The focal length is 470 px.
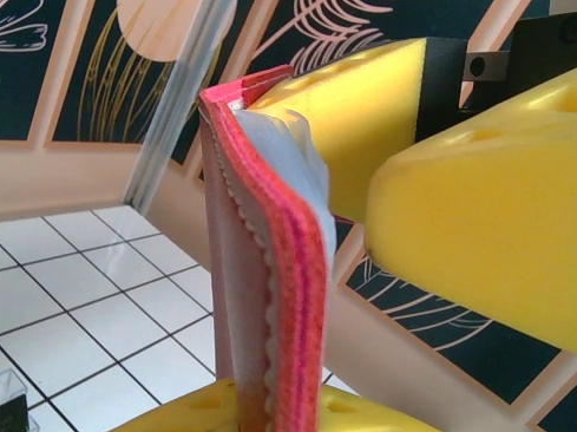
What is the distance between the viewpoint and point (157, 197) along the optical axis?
3.123 feet

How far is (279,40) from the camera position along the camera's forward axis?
2.640 ft

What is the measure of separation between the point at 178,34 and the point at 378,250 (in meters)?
0.84

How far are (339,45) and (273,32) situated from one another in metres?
0.12

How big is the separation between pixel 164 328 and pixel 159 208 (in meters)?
0.36

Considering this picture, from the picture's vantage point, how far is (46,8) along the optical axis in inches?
23.47

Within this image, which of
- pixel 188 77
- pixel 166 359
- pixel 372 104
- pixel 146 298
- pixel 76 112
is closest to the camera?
pixel 372 104

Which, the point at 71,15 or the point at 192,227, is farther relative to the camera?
the point at 192,227

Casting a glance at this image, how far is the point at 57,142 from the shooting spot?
0.73m

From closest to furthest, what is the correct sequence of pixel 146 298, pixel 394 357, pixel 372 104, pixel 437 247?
pixel 437 247 → pixel 372 104 → pixel 146 298 → pixel 394 357

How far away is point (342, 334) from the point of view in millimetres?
812

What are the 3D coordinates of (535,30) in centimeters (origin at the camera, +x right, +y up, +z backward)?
(6.5, 4.9, -12.8)

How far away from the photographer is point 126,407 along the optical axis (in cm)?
49.9

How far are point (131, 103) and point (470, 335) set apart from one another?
0.68 metres

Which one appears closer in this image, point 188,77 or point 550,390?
point 550,390

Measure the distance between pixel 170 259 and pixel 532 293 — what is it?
79.0 cm

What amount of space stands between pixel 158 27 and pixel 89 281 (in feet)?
1.41

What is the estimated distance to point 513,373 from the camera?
70.2 centimetres

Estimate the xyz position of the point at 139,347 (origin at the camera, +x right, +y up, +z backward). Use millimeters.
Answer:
(-193, -171, -588)

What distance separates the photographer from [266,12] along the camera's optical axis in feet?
2.65

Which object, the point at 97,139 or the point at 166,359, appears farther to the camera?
the point at 97,139

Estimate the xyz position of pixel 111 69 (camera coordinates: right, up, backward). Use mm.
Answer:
(-283, 234, -738)

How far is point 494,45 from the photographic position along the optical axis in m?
0.67
